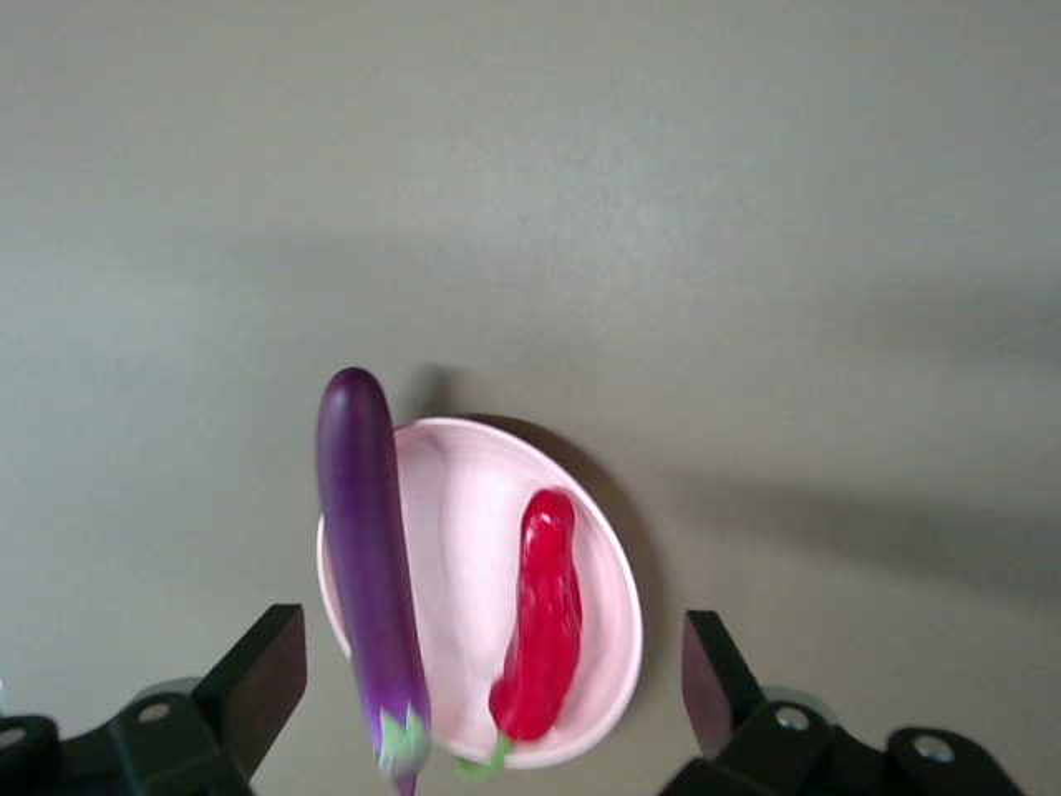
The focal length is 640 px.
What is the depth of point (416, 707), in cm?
34.4
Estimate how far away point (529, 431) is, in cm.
33.7
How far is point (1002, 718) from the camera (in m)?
0.27
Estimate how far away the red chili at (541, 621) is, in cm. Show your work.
True span: about 13.0 cm
Endpoints: (514, 740), (570, 501)
Span in the image = sqrt((570 - 514)^2 + (740 - 501)^2) = 245 px
Depth = focal length * true span / span in the image = 640 * 13.0 / 245 = 34.0 cm
